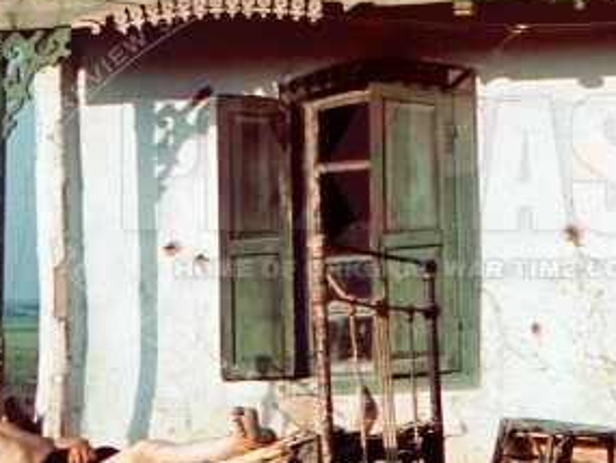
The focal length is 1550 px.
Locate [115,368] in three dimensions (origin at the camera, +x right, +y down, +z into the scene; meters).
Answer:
(-1.07, 0.76, 8.74)

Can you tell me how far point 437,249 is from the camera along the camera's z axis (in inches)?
323

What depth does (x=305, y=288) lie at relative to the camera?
8.58 m

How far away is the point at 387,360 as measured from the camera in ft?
20.5

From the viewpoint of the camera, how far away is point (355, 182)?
355 inches

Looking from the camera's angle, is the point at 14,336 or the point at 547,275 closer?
the point at 547,275

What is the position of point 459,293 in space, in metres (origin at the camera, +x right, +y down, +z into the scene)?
(0.80, 0.32, 8.14)

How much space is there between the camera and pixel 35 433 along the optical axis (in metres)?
7.41

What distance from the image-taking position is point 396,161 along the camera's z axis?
326 inches

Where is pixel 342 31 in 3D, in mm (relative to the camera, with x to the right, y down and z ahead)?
(189, -1093, 8461)

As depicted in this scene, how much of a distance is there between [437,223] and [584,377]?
112cm

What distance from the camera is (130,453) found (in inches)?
252

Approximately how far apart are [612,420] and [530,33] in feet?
6.74

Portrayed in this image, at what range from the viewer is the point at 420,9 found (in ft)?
26.8

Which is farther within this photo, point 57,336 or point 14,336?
point 14,336

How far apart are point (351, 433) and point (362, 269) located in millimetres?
2345

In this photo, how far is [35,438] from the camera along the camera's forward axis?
6.88 metres

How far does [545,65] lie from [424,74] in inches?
25.9

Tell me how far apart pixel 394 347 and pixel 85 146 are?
213 centimetres

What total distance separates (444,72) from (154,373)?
2.32 meters
